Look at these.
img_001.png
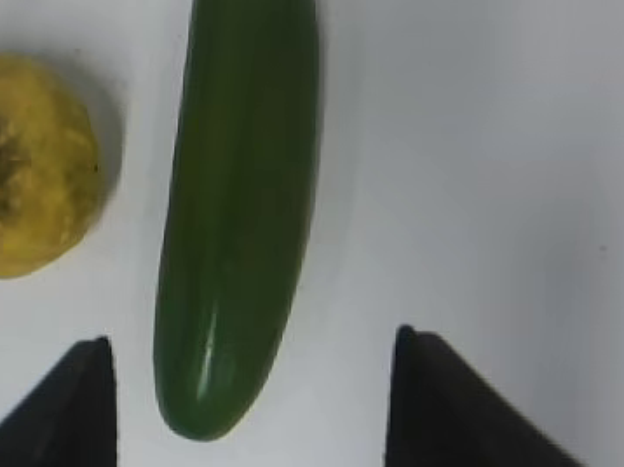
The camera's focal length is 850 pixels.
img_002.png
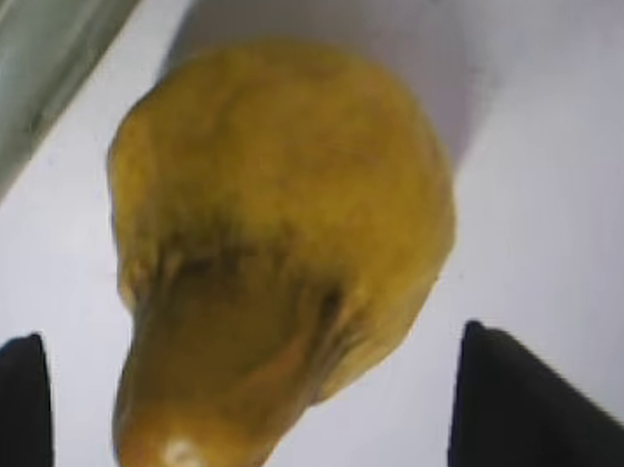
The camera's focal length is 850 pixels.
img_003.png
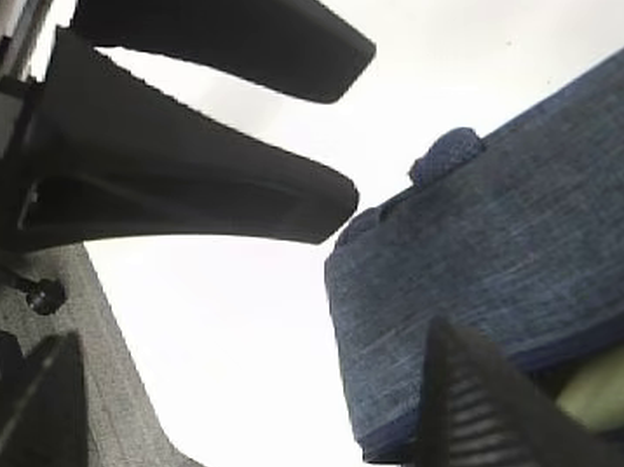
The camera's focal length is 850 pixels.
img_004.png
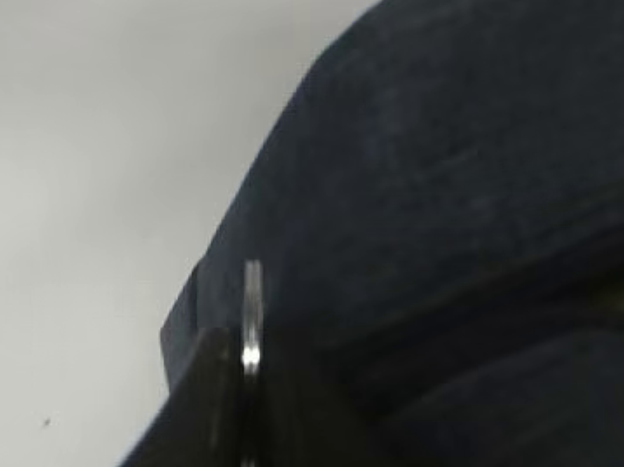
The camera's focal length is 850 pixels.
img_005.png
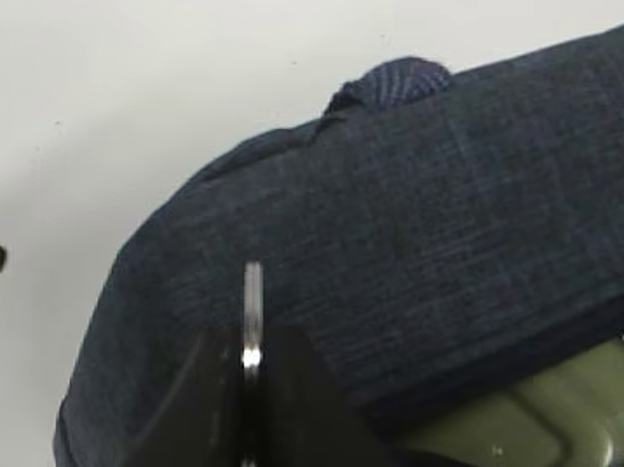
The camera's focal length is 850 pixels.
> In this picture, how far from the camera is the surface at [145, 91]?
Approximately 40.6 centimetres.
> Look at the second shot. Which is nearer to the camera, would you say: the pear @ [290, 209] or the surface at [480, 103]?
The pear @ [290, 209].
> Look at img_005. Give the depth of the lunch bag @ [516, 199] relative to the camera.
Approximately 15.6 centimetres.
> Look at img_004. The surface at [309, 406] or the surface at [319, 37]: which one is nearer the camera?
The surface at [309, 406].
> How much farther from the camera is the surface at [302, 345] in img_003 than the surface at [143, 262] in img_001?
13.1 centimetres.
